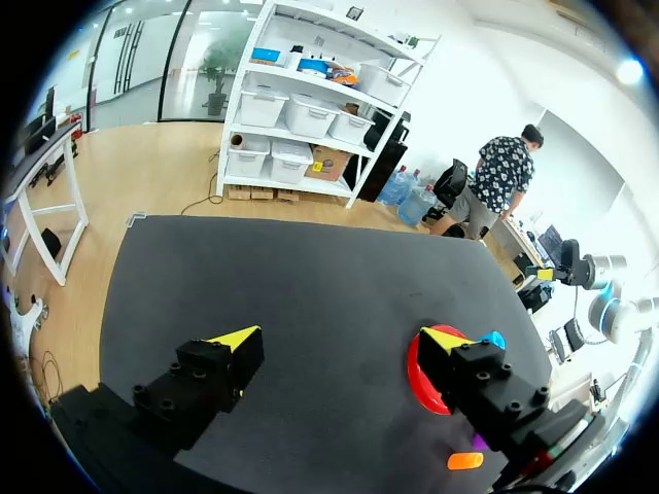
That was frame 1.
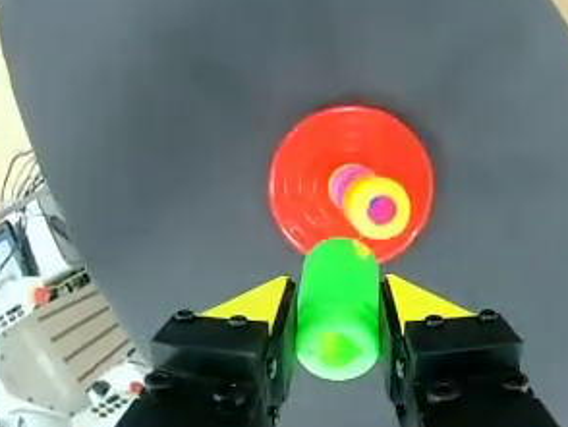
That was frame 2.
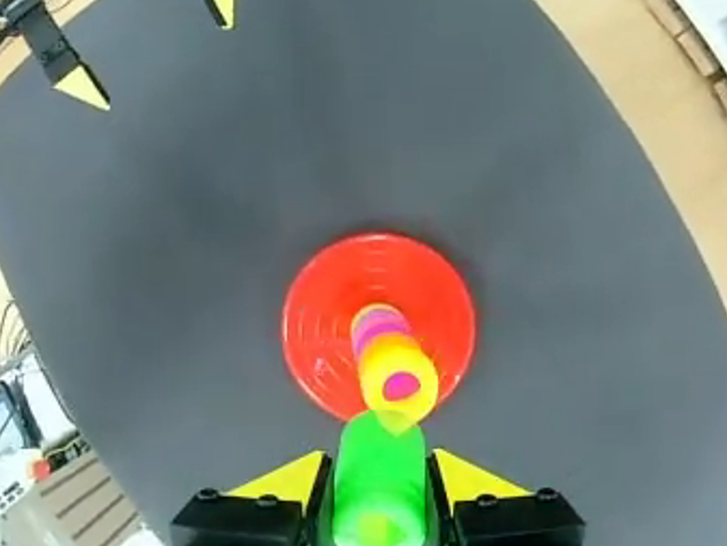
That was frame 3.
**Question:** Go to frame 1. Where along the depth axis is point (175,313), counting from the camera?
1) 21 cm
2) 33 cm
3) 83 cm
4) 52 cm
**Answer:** 1

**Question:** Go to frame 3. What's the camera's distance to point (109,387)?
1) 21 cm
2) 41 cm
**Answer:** 2

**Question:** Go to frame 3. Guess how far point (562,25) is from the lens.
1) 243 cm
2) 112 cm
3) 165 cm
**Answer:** 2

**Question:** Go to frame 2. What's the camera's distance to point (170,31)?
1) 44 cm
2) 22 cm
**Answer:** 1

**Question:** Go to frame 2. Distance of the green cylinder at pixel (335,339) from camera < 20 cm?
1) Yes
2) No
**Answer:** 1

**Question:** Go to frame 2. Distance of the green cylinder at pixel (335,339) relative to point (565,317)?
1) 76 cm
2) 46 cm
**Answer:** 2

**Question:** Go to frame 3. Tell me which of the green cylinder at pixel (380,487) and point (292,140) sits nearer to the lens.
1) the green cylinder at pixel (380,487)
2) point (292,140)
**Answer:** 1

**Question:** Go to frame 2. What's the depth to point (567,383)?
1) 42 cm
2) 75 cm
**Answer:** 1

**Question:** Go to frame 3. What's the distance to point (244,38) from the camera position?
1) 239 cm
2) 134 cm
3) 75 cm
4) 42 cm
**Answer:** 4

